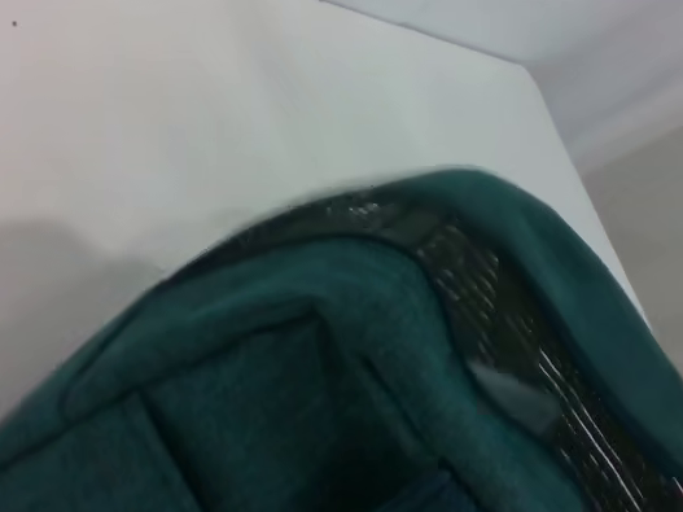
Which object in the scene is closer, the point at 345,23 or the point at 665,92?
the point at 345,23

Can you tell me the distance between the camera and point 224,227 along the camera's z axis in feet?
1.286

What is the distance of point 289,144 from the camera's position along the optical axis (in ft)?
1.518

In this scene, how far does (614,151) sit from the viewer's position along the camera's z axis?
1397mm

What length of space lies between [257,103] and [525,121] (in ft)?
1.324

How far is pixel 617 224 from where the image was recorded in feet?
4.914

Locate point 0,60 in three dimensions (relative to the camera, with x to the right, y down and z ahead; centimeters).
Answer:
(-13.9, -8.0, 32.7)

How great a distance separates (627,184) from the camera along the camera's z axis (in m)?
1.474

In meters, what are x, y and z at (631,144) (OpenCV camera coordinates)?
(0.510, -0.196, 1.400)

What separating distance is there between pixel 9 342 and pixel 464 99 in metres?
0.494

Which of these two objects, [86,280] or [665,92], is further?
[665,92]

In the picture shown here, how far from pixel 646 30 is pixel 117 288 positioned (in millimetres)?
712

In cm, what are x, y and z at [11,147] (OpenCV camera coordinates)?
(-12.9, -4.3, 31.3)

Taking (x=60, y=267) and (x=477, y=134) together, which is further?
(x=477, y=134)

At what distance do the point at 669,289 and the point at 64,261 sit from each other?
1.369 meters

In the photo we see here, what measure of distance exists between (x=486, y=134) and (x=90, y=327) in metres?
0.471

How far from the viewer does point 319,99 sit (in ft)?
1.661

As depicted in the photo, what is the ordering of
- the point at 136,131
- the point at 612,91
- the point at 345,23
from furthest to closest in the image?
the point at 612,91 > the point at 345,23 > the point at 136,131

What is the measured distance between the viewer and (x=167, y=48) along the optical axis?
0.409 metres

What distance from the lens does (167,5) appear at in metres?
0.422

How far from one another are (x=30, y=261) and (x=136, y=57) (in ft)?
0.443

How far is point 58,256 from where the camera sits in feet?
1.016

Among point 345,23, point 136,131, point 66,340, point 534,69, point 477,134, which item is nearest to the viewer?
point 66,340
